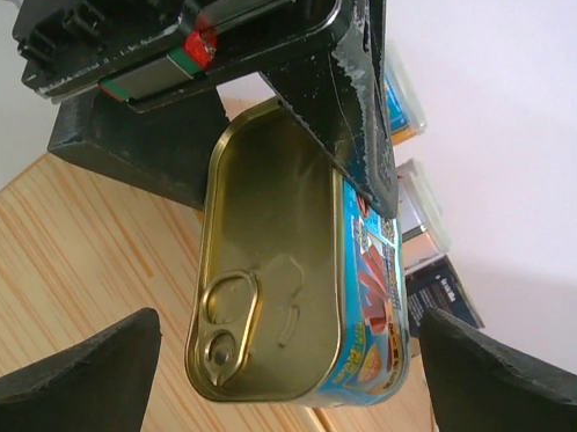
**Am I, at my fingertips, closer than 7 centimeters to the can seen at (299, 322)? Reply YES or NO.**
YES

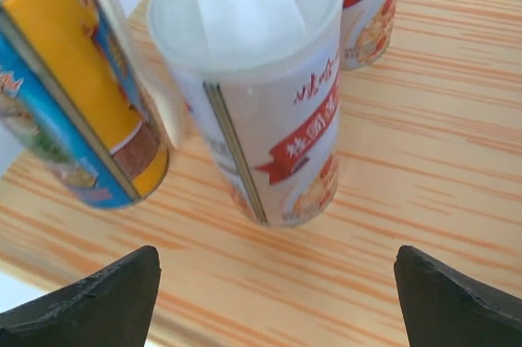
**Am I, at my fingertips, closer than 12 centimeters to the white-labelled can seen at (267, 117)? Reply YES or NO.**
YES

